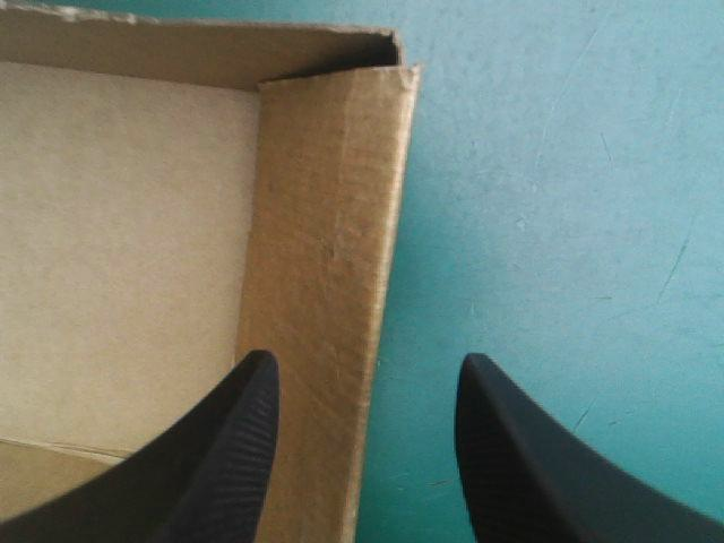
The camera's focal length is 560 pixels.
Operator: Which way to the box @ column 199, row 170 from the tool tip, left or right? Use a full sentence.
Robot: Measured against the claw, the box @ column 199, row 170 lies left.
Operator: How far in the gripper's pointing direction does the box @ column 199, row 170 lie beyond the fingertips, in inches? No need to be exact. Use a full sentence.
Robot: For the fingertips to be even with the box @ column 199, row 170, the arm must advance 5 inches.
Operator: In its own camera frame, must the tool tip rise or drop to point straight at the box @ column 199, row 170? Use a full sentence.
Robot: From the wrist cam's viewpoint, getting the tool on the box @ column 199, row 170 means going up.
